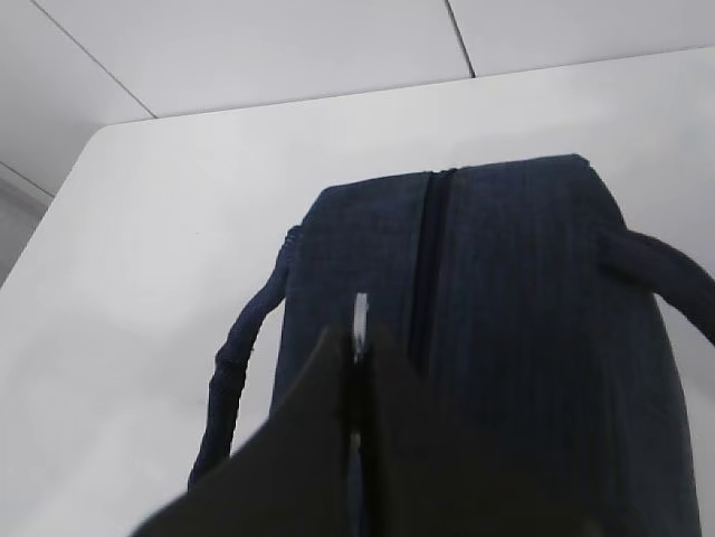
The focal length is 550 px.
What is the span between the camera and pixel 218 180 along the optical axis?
1.824 feet

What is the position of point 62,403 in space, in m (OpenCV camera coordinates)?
(-0.270, 0.141, 0.502)

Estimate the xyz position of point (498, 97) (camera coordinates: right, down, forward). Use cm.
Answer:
(11.2, -12.1, 44.3)

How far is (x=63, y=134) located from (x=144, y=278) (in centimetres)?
36.4

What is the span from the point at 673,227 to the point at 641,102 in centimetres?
10.2

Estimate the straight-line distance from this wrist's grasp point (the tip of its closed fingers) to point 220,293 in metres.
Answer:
0.38

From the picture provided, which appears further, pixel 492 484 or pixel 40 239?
pixel 40 239

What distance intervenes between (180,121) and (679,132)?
50.7cm

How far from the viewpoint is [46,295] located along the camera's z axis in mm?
594

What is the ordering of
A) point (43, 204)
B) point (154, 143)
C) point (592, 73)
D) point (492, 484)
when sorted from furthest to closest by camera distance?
point (43, 204) > point (154, 143) > point (592, 73) > point (492, 484)

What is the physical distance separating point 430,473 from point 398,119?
0.44 meters

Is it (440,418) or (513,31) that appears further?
(513,31)

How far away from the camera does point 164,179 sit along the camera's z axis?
0.60m

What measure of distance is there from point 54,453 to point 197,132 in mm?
345

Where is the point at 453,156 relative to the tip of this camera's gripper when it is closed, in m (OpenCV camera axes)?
(0.075, -0.099, 0.316)

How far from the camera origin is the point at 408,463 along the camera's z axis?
0.230ft

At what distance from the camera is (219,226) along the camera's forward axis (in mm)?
522

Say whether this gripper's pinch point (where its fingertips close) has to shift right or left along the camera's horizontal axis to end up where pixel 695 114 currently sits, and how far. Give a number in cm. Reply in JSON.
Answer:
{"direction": "right", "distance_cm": 21.9}

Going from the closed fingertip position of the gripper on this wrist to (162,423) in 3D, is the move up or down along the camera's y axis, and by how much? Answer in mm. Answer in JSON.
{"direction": "down", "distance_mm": 113}

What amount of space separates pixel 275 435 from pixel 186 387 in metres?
0.40

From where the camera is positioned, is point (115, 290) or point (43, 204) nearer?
point (115, 290)

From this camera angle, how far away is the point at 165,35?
534mm

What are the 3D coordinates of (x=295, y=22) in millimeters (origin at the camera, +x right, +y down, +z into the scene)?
(-56, -195, 477)

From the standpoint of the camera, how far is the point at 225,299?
0.47 meters

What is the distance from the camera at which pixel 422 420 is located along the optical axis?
0.08 metres

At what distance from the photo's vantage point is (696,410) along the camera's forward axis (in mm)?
284

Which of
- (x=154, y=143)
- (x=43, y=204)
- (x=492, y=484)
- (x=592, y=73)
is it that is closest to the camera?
(x=492, y=484)
